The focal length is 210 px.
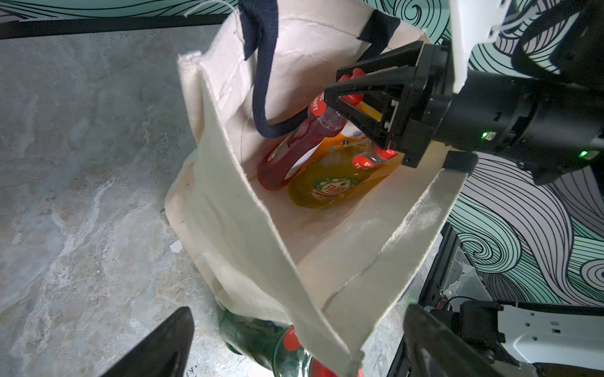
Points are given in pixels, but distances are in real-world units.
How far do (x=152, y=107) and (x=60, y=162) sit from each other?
127 mm

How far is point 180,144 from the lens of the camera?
322mm

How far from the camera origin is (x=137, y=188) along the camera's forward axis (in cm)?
27.9

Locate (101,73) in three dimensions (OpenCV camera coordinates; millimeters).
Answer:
(-276, -157, 297)

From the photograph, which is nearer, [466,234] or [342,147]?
[342,147]

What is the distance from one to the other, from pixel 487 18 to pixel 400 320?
47.9 centimetres

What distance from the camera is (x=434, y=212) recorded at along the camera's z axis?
0.627 feet

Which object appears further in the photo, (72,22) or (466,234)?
(466,234)

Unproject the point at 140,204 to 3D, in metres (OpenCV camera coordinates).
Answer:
(-0.206, 0.014, 0.276)

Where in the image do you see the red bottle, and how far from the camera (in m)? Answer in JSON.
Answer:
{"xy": [287, 159], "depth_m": 0.288}

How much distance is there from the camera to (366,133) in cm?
21.9

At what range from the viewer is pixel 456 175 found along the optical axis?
0.757 ft

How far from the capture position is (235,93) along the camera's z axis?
0.16m

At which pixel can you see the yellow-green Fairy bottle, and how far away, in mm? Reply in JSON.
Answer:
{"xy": [329, 186], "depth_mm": 321}

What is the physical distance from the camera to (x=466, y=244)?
2.142ft

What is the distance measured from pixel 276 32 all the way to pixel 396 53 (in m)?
0.12

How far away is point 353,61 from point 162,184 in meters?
0.29

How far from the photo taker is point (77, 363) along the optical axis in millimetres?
212

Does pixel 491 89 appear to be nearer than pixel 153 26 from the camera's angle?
Yes

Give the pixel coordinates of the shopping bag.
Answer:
(249, 234)
